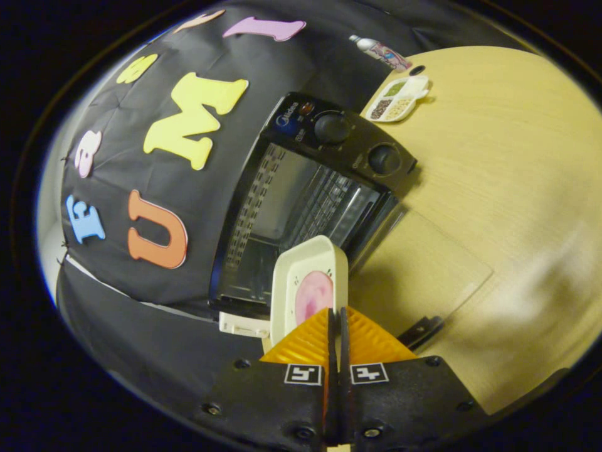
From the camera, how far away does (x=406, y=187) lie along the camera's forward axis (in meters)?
0.25

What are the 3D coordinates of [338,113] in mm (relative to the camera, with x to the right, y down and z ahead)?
(33, -129, 171)

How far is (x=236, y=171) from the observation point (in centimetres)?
61.7

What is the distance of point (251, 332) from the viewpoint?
0.55m

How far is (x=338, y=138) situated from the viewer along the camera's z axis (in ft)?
0.60

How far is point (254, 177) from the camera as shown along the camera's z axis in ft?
0.69

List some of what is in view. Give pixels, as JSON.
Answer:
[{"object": "electric oven", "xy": [307, 194]}]

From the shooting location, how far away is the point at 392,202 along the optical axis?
236 mm

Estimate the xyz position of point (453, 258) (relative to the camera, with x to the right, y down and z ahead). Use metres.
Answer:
(0.153, 0.038, 0.157)

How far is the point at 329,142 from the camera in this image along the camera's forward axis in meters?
0.19

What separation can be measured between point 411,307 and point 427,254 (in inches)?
2.88

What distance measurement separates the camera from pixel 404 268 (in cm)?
21.8

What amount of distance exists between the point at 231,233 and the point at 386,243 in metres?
0.21

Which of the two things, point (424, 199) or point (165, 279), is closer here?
point (424, 199)

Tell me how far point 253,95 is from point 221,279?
61.0 centimetres

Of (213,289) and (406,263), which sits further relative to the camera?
(213,289)

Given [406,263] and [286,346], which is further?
[406,263]

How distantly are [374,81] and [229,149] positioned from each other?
1.856 ft
